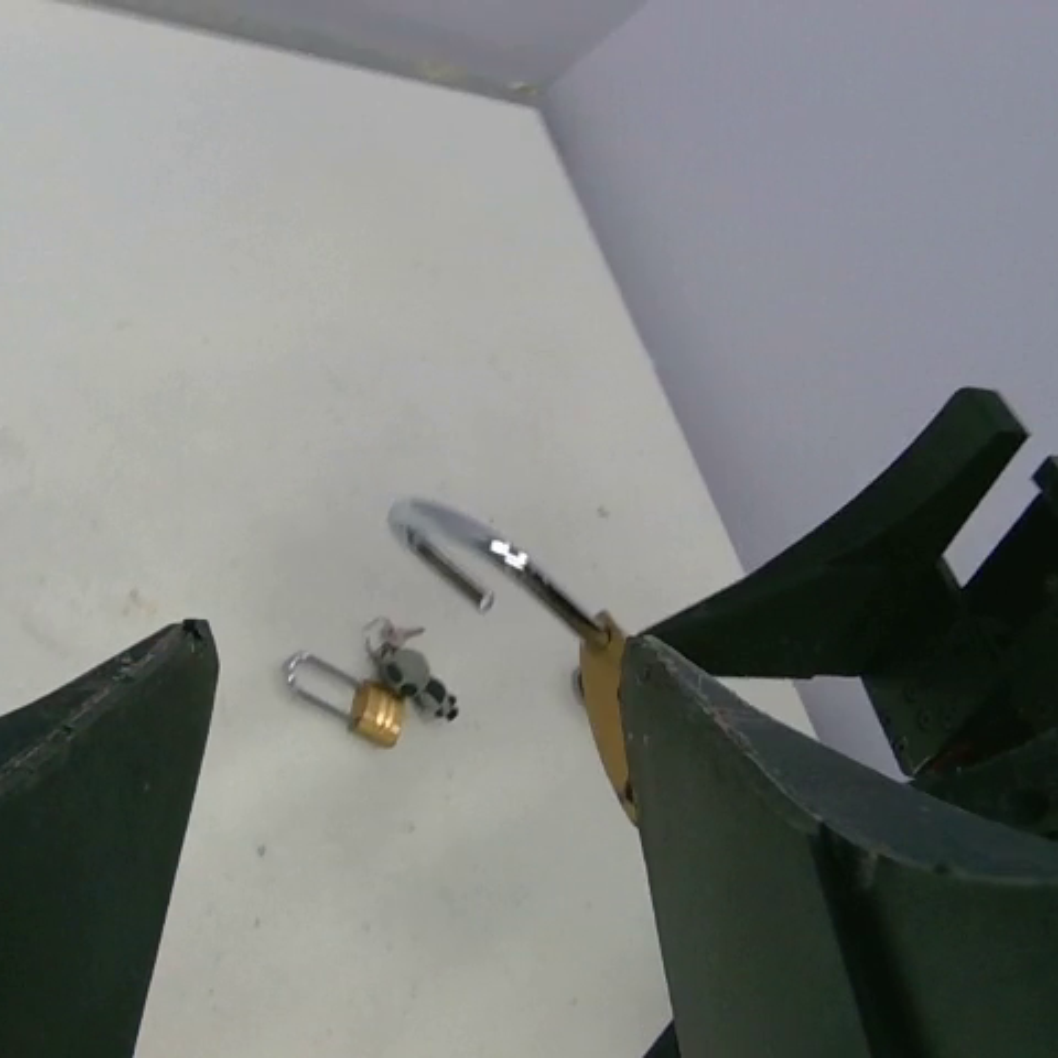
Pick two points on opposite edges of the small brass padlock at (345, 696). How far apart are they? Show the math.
Physical size ≈ 7.1 cm
Opposite edges: (284, 666), (402, 725)
Apparent size = √((402 − 284)² + (725 − 666)²) = 132 px
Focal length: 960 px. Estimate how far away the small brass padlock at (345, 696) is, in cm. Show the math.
Distance = focal length × physical size / apparent size = 960 × 7.1 / 132 = 51.6 cm
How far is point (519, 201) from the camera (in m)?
0.824
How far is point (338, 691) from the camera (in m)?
0.505
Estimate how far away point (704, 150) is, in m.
0.869
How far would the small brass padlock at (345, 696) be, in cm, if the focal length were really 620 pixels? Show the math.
Distance = focal length × physical size / apparent size = 620 × 7.1 / 132 = 33.3 cm
